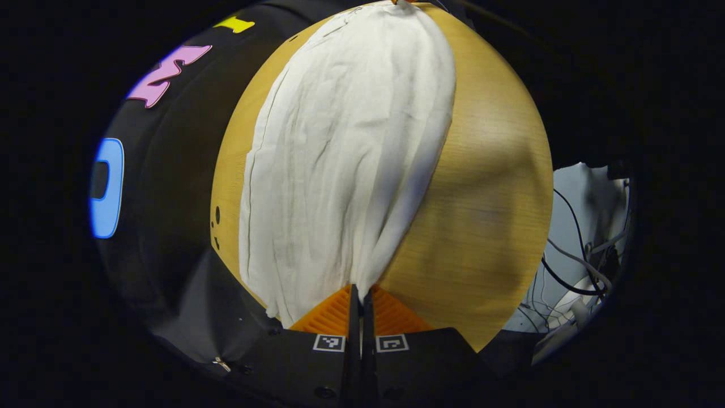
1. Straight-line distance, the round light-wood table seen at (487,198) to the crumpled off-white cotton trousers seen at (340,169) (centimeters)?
Roughly 11.4 centimeters
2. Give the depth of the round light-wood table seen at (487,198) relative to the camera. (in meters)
Roughly 0.095 meters
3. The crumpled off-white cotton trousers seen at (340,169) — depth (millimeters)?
Roughly 145 millimeters
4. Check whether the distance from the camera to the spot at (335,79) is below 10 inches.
Yes
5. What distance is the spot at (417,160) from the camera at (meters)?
Roughly 0.114 meters
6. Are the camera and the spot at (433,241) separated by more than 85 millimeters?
Yes
